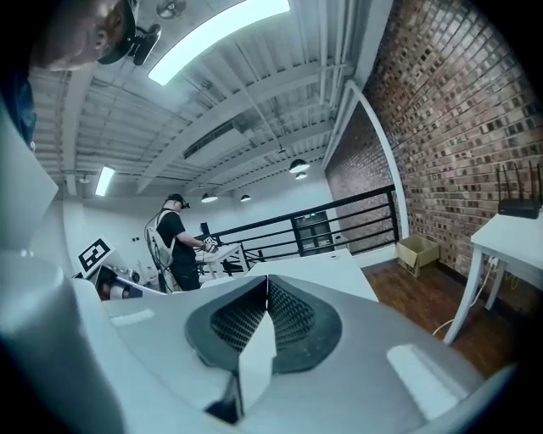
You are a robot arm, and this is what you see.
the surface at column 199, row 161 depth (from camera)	2.55 m
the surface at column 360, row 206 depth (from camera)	2.71 m
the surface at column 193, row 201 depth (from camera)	3.94 m
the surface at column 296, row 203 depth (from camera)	4.35 m
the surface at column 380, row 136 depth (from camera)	1.10 m
